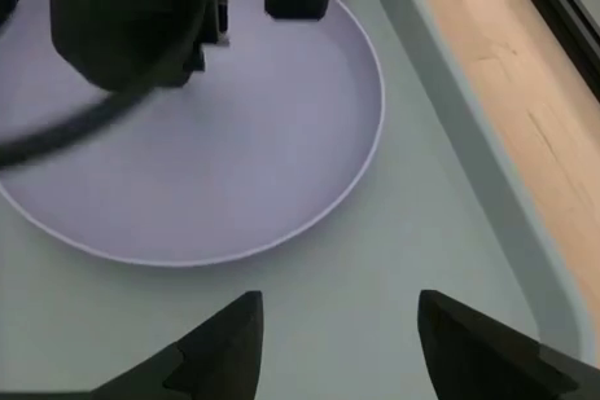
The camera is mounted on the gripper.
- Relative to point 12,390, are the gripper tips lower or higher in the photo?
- The gripper tips are higher in the photo.
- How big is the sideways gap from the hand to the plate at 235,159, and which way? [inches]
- Best guess: 2.1 in to the left.
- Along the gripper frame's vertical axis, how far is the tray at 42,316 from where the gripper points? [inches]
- Shift 2.8 in down.
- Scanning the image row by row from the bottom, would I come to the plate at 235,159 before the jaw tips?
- No.
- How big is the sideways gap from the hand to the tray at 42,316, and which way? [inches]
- Best guess: 6.1 in to the left.
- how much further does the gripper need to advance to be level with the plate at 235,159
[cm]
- The plate at 235,159 is 18.8 cm ahead.
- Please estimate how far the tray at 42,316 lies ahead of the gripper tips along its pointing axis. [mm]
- 108 mm more.
